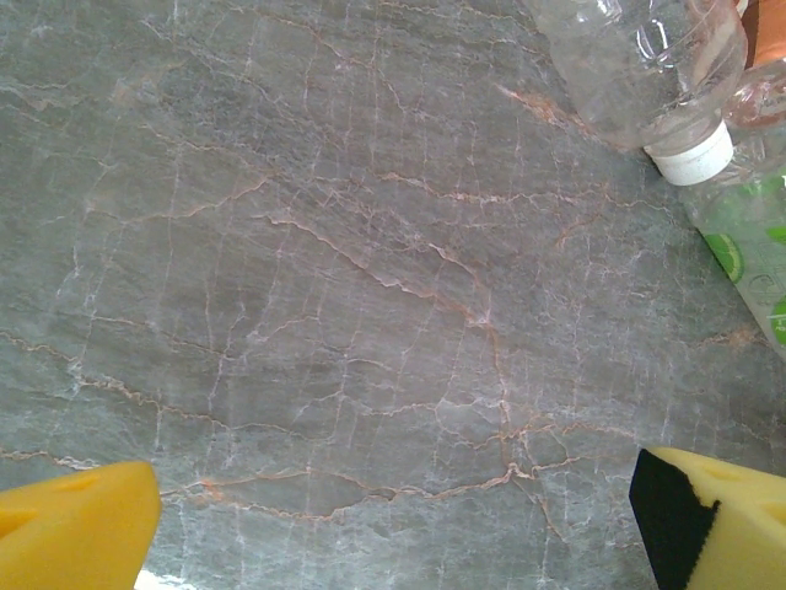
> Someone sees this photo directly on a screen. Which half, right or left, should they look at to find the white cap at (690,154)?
right
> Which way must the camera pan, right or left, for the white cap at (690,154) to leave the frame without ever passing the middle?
left
